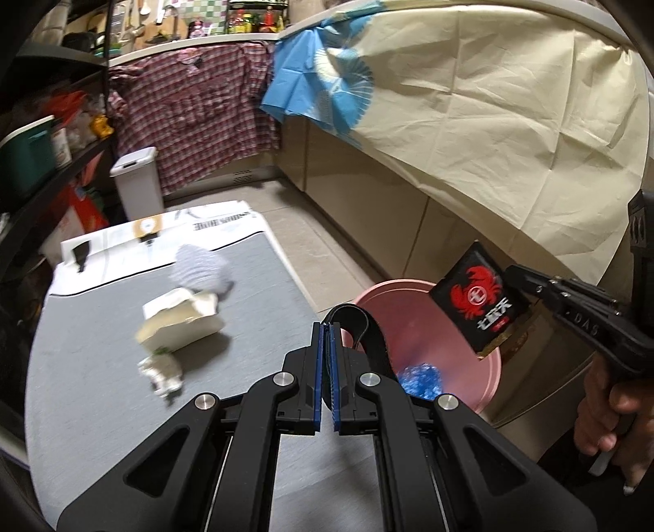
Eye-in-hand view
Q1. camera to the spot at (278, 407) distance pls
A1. roughly 2.8 inches

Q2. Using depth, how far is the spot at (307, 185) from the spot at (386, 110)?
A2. roughly 23.6 inches

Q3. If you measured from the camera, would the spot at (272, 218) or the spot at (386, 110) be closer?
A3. the spot at (386, 110)

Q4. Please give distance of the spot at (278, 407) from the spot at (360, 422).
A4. roughly 1.0 inches

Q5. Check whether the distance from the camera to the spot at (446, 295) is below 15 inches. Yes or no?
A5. yes

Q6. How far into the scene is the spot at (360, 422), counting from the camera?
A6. roughly 2.5 inches

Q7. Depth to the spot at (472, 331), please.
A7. roughly 8.1 inches

